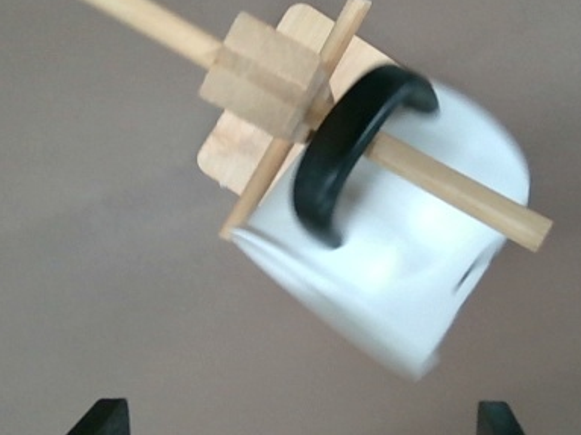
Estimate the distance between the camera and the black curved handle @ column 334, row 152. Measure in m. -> 0.176 m
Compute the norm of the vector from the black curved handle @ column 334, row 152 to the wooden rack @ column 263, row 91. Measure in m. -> 0.029 m
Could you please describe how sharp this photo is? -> Somewhat blurry
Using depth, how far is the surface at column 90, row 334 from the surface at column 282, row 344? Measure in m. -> 0.171 m
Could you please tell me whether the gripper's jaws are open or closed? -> The gripper's jaws are open.
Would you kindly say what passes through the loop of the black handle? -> A wooden peg passes through the loop of the black handle.
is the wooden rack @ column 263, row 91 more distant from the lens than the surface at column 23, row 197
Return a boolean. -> false
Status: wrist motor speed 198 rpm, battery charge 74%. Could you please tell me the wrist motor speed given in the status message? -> The wrist motor speed is 198 rpm.
